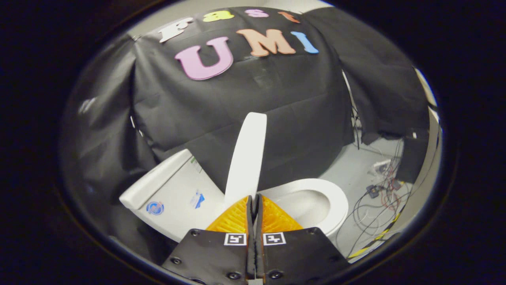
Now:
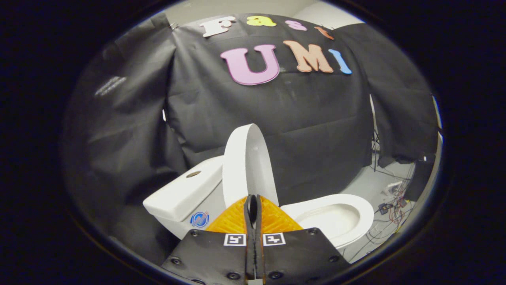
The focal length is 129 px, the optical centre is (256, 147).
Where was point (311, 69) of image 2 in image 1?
[268, 52]
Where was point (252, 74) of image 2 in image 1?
[206, 68]
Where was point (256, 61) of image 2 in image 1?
[209, 55]
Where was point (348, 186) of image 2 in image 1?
[331, 167]
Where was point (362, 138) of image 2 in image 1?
[337, 116]
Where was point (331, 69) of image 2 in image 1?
[293, 50]
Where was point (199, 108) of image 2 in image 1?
[162, 110]
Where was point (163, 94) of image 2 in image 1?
[128, 104]
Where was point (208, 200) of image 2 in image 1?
[162, 191]
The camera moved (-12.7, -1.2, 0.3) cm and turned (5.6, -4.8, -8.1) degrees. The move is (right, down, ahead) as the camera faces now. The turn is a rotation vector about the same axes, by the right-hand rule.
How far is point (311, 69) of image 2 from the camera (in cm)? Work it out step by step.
Same point in image 1: (268, 52)
Lens distortion: too large to triangulate
Estimated depth ≈ 58.3 cm
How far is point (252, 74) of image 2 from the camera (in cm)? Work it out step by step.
Same point in image 1: (206, 68)
Lens distortion: too large to triangulate
Estimated depth ≈ 56.7 cm
